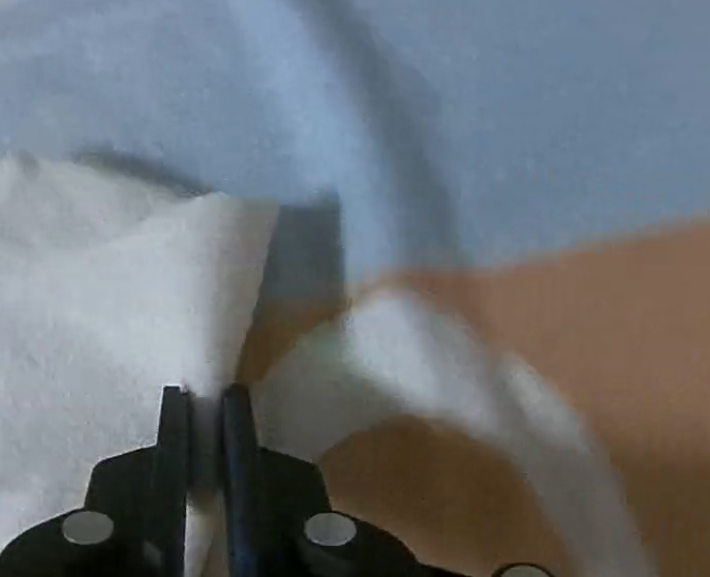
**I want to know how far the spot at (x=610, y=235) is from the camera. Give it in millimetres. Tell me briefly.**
Maybe 145 mm.

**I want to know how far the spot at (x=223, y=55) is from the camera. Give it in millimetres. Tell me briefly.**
Maybe 192 mm.

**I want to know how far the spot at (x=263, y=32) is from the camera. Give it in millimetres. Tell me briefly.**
Maybe 190 mm.

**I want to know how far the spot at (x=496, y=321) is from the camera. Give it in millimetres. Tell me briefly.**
Maybe 138 mm.

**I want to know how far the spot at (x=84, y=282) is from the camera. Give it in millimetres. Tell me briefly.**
Maybe 140 mm.

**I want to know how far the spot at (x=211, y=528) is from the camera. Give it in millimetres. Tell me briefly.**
Maybe 114 mm.

